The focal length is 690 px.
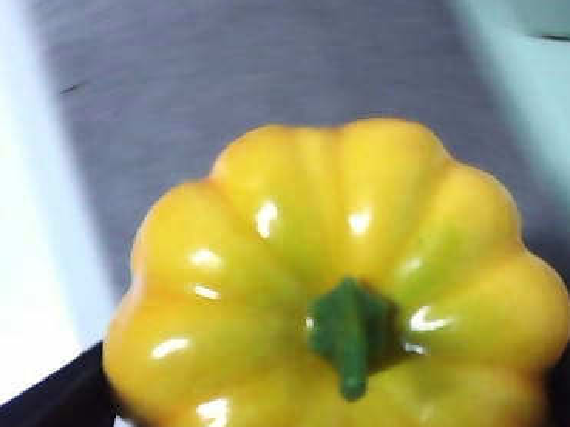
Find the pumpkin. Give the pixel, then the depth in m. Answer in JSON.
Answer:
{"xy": [342, 342], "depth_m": 0.099}

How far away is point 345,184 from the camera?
0.111 m

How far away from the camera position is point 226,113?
0.864ft

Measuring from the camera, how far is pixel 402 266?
10.9cm

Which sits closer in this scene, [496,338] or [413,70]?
[496,338]

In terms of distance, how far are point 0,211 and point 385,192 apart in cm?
20.3

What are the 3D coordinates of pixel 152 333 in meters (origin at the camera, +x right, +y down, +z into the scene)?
(-0.020, 0.018, 0.105)

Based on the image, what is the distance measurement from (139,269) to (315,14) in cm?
17.7

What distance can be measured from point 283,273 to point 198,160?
0.526ft

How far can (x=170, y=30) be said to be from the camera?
276 mm

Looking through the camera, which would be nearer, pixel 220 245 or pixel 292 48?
pixel 220 245

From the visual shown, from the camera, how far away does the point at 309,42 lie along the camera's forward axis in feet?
0.864

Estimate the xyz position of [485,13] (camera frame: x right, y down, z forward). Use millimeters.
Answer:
(57, -57, 194)

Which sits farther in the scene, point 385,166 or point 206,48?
point 206,48

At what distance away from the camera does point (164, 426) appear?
0.106m

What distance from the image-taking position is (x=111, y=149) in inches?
10.59

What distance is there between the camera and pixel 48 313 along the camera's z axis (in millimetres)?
259
